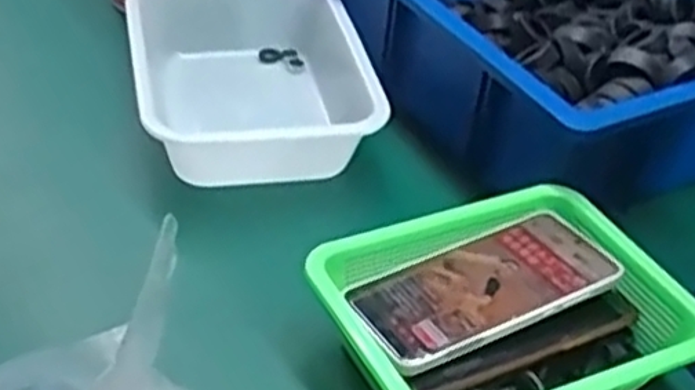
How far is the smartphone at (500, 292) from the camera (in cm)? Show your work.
Edge pixels: (373, 336), (591, 241)
Real size parallel to the image plane ≈ 14.7 cm
Size in pixels = √((591 − 373)² + (336 − 241)²) = 238 px
Focal length ≈ 900 px
Distance from the camera = focal length × real size / size in pixels = 900 × 14.7 / 238 = 55.6 cm
